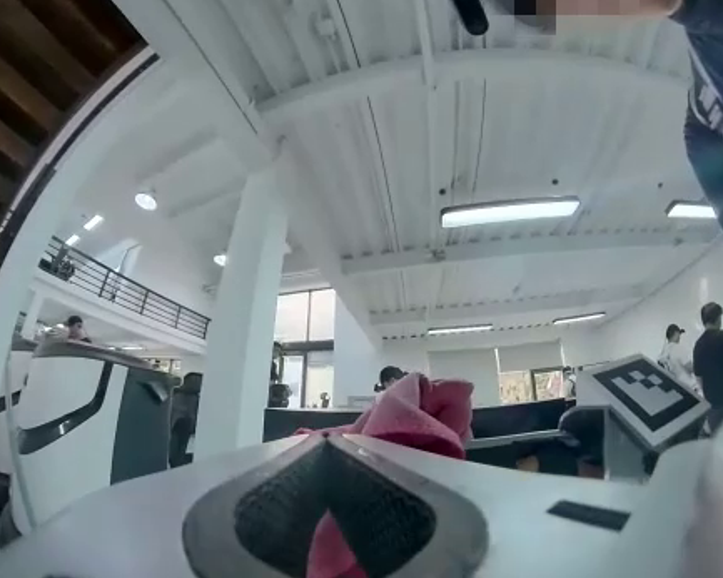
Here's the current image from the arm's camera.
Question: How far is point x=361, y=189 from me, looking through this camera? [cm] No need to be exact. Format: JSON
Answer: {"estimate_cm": 211}

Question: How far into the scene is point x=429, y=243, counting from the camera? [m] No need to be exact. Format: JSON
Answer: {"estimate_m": 2.80}

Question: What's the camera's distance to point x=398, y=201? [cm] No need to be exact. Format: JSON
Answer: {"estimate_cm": 224}

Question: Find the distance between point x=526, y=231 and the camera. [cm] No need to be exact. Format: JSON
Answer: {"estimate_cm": 261}

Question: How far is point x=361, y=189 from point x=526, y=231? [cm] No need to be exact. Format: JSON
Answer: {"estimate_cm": 190}

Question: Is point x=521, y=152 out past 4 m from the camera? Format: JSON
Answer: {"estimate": false}

